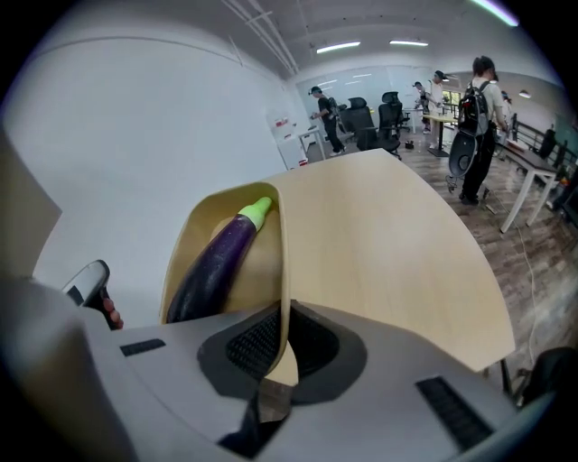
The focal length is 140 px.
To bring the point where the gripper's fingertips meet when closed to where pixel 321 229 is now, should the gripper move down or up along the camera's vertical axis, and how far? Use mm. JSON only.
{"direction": "up", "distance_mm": 56}

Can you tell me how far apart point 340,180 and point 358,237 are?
0.33m

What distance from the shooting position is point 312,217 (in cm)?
43.4

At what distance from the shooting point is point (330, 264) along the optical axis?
29.4 cm

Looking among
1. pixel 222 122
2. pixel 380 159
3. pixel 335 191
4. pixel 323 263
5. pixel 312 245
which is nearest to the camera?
pixel 323 263

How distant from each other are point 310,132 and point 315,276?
292.2 cm

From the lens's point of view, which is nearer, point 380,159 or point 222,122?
point 380,159

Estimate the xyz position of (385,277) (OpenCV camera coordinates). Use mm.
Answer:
(184, 90, 224)

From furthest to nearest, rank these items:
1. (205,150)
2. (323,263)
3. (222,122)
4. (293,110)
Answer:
(293,110)
(222,122)
(205,150)
(323,263)

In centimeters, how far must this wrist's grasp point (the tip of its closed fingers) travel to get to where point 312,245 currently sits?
25.5

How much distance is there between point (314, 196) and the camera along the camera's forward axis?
0.52 metres

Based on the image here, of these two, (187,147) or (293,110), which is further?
(293,110)

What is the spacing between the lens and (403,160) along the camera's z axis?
1.83 meters

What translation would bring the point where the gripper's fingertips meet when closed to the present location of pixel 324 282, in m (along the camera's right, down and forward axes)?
(0.080, 0.056, 0.163)

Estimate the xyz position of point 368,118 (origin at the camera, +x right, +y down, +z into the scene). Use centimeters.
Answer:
(113.7, -162.8, 148.3)

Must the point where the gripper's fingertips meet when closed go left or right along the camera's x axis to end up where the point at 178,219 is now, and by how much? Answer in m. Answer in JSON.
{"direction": "left", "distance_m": 0.510}

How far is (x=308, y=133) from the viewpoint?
2.34 metres

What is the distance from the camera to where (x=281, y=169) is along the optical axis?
1.77m

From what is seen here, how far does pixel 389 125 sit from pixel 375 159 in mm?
1905

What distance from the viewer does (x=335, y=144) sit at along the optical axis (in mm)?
2838

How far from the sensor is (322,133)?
4.00 metres

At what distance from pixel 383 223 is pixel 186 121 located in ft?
3.50

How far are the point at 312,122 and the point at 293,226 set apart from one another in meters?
5.15

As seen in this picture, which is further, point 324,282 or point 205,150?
point 205,150

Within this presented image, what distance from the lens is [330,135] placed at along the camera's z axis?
272.0cm

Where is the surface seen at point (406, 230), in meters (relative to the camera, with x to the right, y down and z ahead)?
(0.281, 0.000, 0.268)

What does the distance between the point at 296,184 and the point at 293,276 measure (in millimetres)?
490
